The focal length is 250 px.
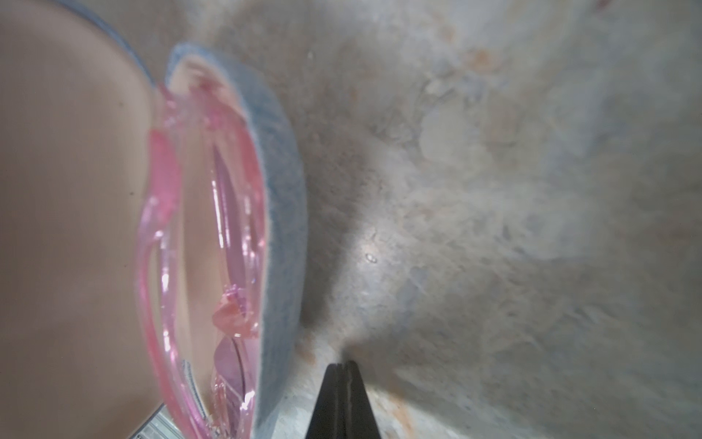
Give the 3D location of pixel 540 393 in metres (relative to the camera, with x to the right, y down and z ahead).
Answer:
(0.056, 0.043, 0.069)

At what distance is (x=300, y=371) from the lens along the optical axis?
116 millimetres

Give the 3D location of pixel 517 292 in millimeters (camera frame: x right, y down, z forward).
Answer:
(46, 16, 64)

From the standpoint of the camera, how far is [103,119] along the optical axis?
7.0cm

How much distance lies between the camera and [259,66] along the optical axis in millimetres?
74

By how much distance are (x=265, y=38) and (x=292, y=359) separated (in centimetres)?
11.8

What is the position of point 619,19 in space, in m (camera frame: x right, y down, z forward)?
(0.048, -0.034, 0.043)

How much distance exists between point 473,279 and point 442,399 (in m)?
0.046

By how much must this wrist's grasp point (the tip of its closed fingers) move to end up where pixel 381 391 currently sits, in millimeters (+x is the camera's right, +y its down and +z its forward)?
(15, 9, 2)

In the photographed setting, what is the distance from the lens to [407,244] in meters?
0.072

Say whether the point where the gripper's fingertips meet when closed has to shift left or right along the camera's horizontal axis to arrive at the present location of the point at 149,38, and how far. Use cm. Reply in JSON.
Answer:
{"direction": "left", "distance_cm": 6.5}

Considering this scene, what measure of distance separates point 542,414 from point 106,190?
0.141 m

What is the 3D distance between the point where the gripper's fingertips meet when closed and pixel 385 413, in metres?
0.026

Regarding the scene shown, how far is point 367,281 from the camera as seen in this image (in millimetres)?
83

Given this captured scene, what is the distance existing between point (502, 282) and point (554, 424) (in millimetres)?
44

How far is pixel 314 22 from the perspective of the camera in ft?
0.209

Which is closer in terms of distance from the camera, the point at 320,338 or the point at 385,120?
the point at 385,120

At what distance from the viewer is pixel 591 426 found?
6.6 centimetres

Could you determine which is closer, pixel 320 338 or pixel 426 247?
pixel 426 247

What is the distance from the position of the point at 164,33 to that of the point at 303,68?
51 millimetres

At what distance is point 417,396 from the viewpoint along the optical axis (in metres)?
0.089

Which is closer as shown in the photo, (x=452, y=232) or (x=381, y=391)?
(x=452, y=232)

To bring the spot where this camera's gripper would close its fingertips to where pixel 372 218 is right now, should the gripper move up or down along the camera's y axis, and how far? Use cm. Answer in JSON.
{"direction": "up", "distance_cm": 5.3}

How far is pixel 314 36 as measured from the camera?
0.213 feet

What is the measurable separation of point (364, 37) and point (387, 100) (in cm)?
1.5
